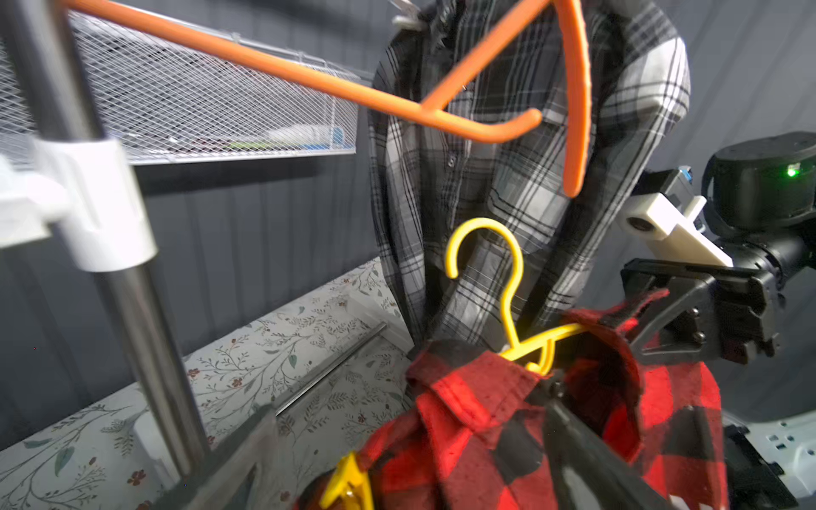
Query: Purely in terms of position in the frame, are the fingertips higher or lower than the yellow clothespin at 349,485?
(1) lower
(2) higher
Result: 2
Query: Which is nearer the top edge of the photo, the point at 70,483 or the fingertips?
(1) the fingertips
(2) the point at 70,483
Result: 1
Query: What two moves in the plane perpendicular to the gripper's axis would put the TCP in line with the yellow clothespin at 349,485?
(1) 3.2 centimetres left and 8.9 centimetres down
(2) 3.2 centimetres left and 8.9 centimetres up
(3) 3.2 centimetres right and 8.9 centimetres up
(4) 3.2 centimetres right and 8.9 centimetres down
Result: 1
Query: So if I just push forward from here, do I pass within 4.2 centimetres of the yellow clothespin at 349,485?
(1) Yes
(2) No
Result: 2
